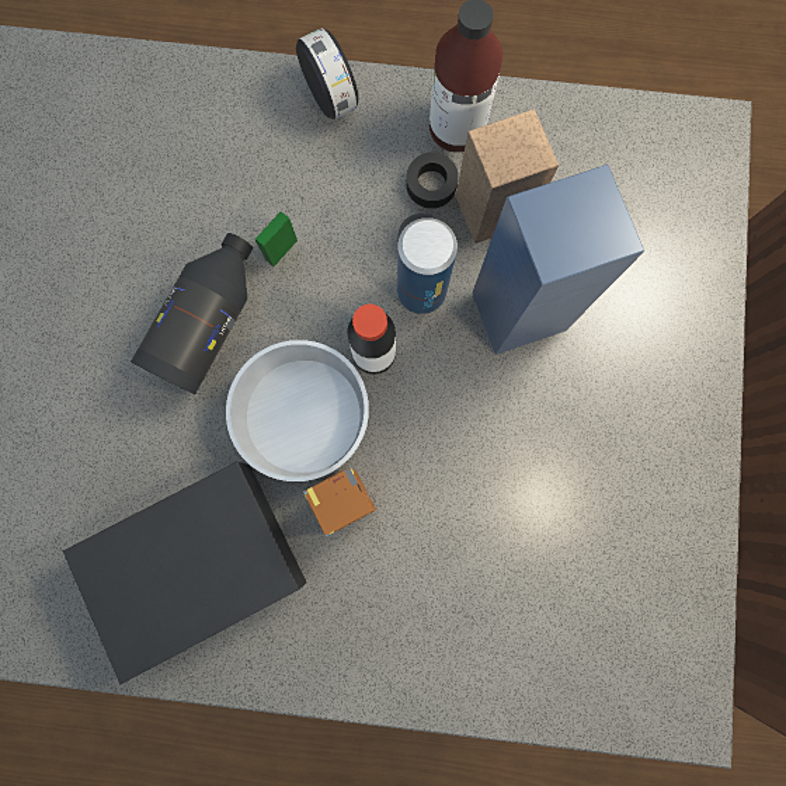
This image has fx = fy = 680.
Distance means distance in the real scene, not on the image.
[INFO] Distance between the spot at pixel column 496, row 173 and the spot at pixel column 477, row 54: 0.110 metres
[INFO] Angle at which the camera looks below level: 81 deg
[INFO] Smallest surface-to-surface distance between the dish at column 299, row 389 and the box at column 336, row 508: 0.009 metres
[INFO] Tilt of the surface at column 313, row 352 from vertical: 9 deg
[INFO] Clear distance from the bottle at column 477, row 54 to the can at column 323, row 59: 0.077 metres
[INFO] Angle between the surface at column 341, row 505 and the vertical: 90 deg
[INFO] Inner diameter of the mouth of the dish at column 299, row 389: 0.131 metres
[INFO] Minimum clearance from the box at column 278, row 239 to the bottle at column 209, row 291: 0.007 metres
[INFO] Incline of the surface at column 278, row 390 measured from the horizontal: 0 deg
